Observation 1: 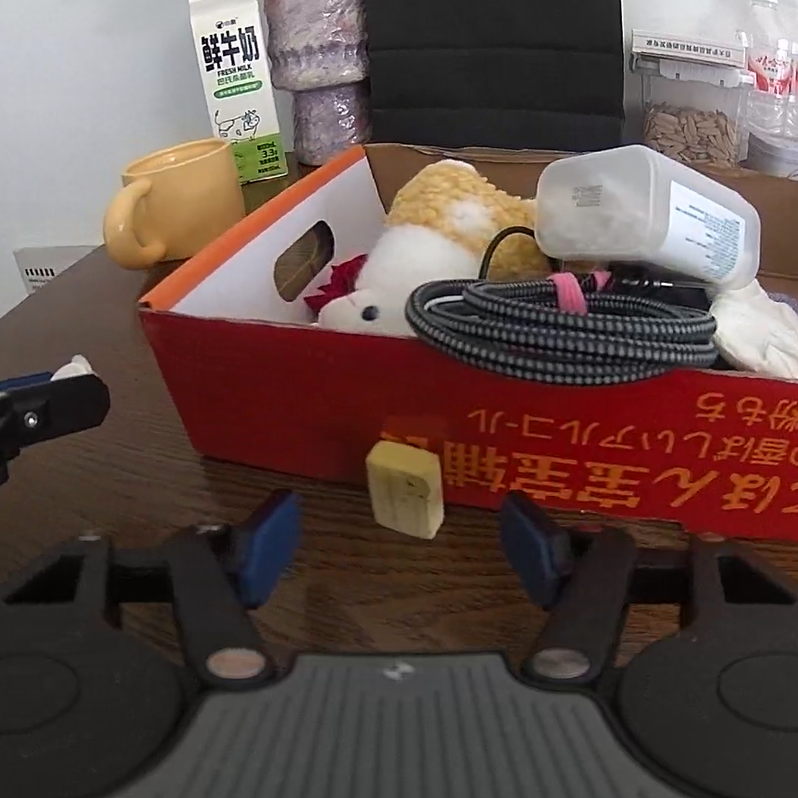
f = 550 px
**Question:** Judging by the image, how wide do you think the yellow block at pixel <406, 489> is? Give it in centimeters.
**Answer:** 2

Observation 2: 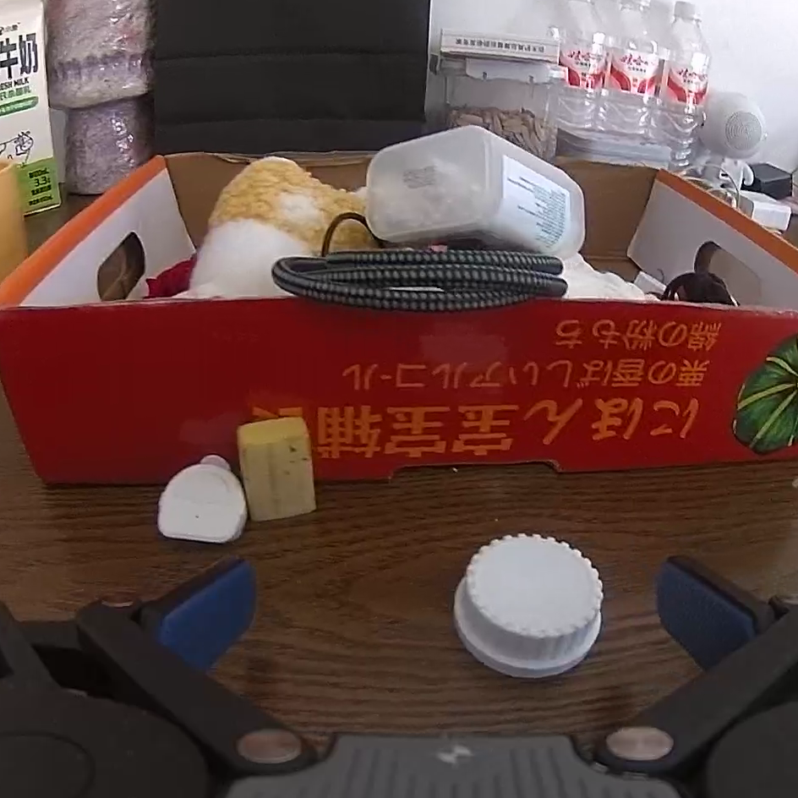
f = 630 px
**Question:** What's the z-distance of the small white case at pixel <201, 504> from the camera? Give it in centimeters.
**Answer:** 18

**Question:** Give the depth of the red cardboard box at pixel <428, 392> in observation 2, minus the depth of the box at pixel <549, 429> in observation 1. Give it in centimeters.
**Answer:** 4

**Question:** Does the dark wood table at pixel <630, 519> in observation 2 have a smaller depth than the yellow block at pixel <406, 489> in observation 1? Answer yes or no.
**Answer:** no

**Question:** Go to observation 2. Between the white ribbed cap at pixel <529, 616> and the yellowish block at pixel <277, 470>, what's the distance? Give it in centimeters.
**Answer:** 9

